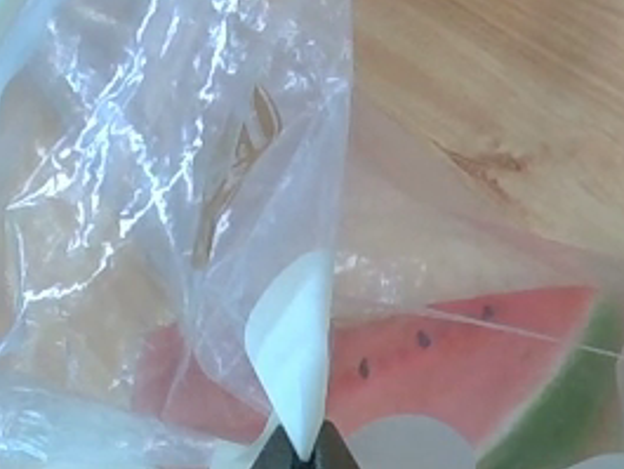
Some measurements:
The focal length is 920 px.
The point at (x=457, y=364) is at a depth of 0.230 meters.
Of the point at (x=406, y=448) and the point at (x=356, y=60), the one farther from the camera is the point at (x=356, y=60).
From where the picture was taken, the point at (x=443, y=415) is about 0.229 meters away.
